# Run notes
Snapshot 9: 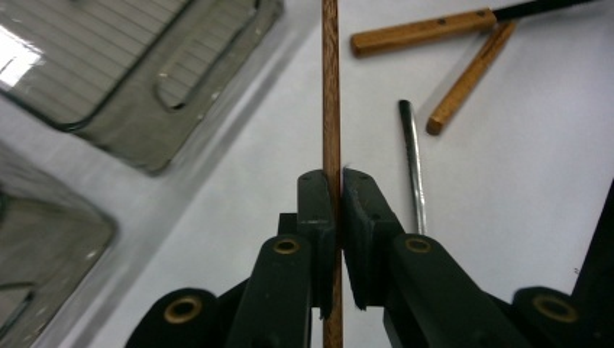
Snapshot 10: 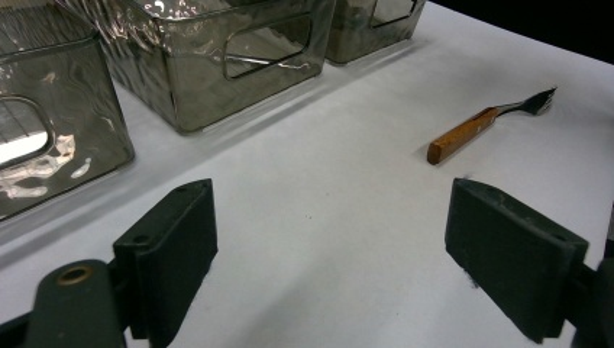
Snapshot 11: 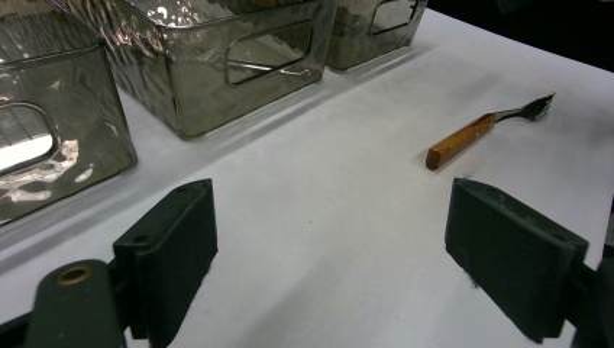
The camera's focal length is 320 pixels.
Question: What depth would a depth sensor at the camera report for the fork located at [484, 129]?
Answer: about 25.8 centimetres

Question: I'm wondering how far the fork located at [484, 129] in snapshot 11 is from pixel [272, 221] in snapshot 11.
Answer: about 19.5 centimetres

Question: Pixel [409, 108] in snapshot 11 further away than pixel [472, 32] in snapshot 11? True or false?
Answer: false

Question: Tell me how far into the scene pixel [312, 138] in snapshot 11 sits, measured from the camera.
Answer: about 23.6 centimetres

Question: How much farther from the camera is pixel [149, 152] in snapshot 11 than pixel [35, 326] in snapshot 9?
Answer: 4.6 centimetres

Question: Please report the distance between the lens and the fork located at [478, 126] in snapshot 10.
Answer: about 24.9 centimetres

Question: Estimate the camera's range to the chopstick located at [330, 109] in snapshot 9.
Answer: about 9.3 centimetres

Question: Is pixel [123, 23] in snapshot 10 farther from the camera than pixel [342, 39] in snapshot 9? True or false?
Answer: false

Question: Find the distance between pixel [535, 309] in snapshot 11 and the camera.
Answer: about 6.7 centimetres

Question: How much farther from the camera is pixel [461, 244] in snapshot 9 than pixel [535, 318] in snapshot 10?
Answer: 11.6 centimetres

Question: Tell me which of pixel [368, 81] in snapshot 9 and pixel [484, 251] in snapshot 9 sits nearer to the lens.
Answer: pixel [484, 251] in snapshot 9

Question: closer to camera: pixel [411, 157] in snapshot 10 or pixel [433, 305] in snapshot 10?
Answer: pixel [433, 305] in snapshot 10

